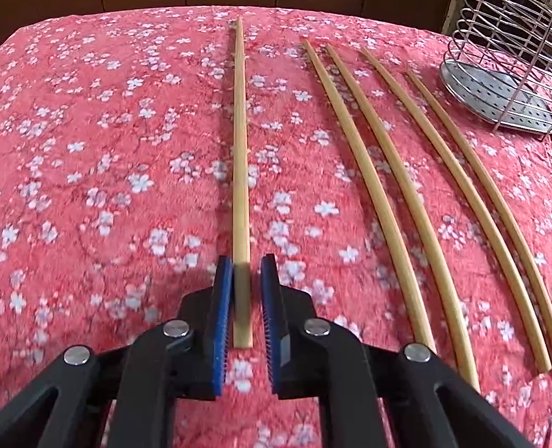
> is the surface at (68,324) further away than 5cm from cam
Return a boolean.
True
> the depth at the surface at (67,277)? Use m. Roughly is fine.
The camera sees the surface at (67,277) at a depth of 0.12m.
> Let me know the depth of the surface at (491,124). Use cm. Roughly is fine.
Looking through the camera, the surface at (491,124) is about 20cm away.
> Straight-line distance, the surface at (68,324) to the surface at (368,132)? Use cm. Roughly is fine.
The estimated distance from the surface at (368,132) to the surface at (68,324) is 18cm.
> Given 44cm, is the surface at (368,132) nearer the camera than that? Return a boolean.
True
